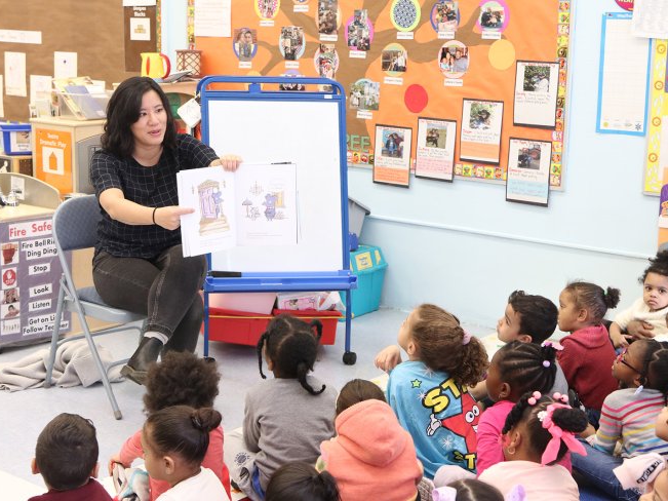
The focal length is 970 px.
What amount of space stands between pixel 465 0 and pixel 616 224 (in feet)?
4.31

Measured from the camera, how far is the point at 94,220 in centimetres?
389

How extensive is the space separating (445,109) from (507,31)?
50cm

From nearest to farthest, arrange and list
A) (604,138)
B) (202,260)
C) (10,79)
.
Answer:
1. (202,260)
2. (604,138)
3. (10,79)

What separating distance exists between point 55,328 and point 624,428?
2233 mm

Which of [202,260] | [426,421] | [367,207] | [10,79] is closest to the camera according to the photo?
[426,421]

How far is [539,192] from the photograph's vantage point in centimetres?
465

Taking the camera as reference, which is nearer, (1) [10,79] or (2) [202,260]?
(2) [202,260]

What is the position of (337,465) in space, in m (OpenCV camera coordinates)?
(0.01, 0.51, 2.28)

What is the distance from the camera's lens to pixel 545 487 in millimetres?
2229

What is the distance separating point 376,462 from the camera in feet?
7.41

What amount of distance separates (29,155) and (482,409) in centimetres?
324

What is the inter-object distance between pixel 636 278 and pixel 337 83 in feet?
5.35

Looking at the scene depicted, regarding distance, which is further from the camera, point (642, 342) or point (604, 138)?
point (604, 138)

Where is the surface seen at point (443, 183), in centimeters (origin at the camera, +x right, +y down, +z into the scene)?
(56, -35, 496)

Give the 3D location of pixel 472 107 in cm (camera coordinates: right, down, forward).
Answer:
(69, -71, 480)

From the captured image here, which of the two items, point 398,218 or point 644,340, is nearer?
point 644,340

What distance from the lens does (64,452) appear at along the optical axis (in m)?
2.17

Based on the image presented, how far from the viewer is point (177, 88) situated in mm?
5344

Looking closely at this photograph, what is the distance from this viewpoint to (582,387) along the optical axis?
10.7 ft

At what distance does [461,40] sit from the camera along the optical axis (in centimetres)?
478

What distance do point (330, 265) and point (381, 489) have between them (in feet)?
7.20

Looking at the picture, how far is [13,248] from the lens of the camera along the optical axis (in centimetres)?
429
